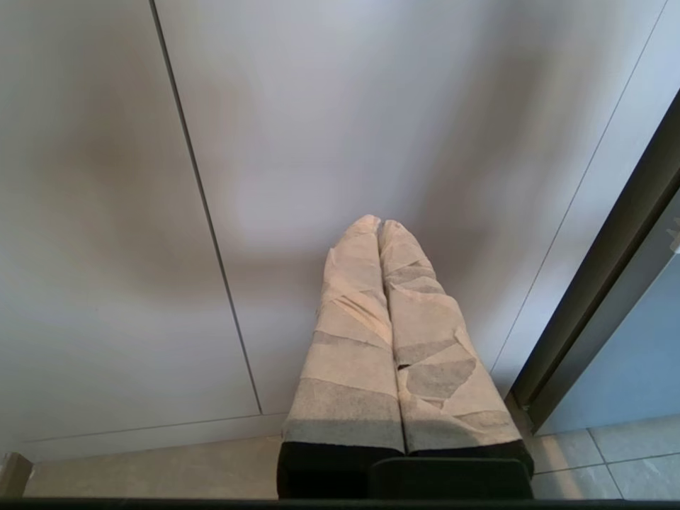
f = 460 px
Question: Camera-wise, point <461, 270> or point <287, 120>, which is closer?
Answer: Point <287, 120>

Question: How far are point <423, 227> and point <601, 349> from each other?
Answer: 15.6 inches

Question: If I'm looking through this camera, how far away is point <623, 257>?
Answer: 26.7 inches

Question: What distance is point <118, 239> from the camera at?
Answer: 20.9 inches

Question: From this vantage point, how far off is point <279, 132>?
Answer: 18.4 inches

Question: Compare point <601, 349> with point <423, 227>: which one is closer to the camera?
Answer: Point <423, 227>

Question: If I drew a straight line from point <287, 120> to point <118, 239>, how long would it be?
Answer: 9.6 inches

Question: What is the true 3D distance from point <279, 132> to point <461, 270>?
Answer: 13.8 inches

